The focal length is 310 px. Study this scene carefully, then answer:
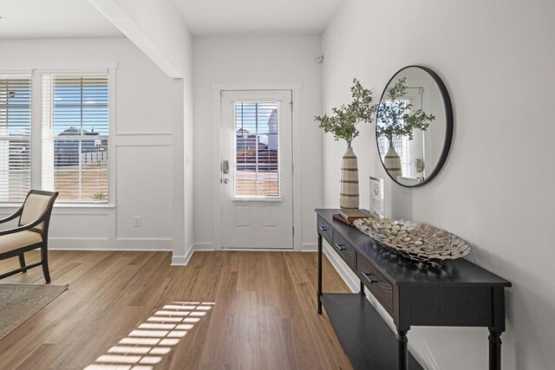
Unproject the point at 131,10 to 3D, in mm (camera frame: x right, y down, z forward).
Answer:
(-1026, -1223, 2164)

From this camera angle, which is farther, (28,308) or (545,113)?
(28,308)

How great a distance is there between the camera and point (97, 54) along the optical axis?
13.3ft

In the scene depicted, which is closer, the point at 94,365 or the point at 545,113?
the point at 545,113

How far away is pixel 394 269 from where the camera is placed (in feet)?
3.87

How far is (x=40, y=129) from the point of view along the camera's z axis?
4.10 metres

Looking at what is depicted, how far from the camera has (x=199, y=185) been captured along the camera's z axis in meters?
4.03

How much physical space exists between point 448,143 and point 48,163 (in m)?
4.72

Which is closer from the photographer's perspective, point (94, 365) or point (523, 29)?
point (523, 29)

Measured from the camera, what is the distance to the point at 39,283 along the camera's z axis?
2.97m

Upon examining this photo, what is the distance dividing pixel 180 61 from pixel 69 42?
186cm

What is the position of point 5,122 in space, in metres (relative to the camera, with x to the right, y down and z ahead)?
(-3.67, -0.84, 4.16)

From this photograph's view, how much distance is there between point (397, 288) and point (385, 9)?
6.28 ft

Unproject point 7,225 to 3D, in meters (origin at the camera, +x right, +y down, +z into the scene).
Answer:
(-3.53, 0.53, 4.02)

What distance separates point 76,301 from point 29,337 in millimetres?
565

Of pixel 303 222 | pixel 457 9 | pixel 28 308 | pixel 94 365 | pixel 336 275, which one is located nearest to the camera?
pixel 457 9

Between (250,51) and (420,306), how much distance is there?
12.3 feet

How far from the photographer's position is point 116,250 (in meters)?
4.10

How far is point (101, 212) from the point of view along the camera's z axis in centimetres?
411

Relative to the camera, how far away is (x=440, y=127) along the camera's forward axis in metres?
1.46

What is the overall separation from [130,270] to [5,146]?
2668mm

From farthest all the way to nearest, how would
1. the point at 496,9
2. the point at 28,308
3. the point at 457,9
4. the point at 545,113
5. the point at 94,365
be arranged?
1. the point at 28,308
2. the point at 94,365
3. the point at 457,9
4. the point at 496,9
5. the point at 545,113

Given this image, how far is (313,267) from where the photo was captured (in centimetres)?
347
